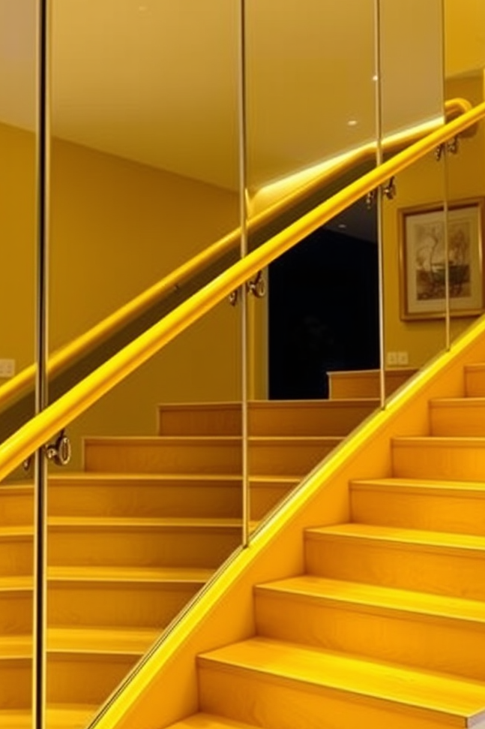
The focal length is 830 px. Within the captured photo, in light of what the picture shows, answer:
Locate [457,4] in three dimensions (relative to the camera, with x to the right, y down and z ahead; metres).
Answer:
(1.11, -1.86, 4.25)

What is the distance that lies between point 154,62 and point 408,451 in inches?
87.2

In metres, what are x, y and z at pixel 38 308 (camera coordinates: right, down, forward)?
(-0.52, -0.14, 2.13)

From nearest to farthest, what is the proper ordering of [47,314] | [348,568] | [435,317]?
[47,314]
[348,568]
[435,317]

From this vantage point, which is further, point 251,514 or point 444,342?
point 444,342

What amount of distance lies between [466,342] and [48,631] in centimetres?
211

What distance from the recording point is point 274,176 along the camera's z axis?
13.5ft

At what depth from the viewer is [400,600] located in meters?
2.41

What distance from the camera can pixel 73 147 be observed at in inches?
142

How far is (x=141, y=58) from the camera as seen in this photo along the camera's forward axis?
12.9 ft

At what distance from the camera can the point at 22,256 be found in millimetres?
3613

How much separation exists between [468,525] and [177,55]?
2.58 meters

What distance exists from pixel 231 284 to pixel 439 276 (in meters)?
2.05

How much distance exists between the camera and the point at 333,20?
4319 millimetres

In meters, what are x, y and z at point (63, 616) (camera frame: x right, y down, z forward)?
(-0.58, 0.81, 2.71)

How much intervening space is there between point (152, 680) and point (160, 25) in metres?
2.96

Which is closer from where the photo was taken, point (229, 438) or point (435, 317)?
point (229, 438)

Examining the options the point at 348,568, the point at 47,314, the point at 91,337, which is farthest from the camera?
the point at 91,337

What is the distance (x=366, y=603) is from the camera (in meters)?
2.38

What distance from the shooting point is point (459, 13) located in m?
4.25

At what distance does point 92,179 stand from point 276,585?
2.05m

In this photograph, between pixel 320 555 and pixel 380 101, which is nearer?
pixel 320 555

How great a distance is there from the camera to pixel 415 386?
3363 millimetres
